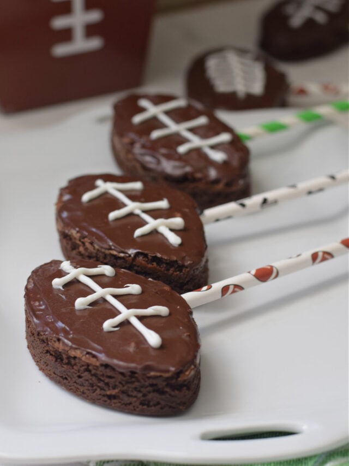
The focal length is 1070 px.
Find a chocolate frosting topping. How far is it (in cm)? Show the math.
Pixel: (121, 340)
Endpoints: (25, 293), (198, 348)
Apparent size = sqrt((198 - 25)^2 + (348 - 293)^2) = 182 px
Physical size: about 7.0 cm
Distance from the camera = focal length * physical size / apparent size = 1070 * 7.0 / 182 = 41.2 cm
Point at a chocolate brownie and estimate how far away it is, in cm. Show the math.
Pixel: (104, 352)
Endpoints: (26, 286), (198, 388)
Apparent size = sqrt((198 - 26)^2 + (388 - 286)^2) = 200 px
Physical size: about 7.6 cm
Distance from the camera = focal length * physical size / apparent size = 1070 * 7.6 / 200 = 40.7 cm
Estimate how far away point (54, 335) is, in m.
0.407
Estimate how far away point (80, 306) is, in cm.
41.3
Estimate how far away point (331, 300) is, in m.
0.468
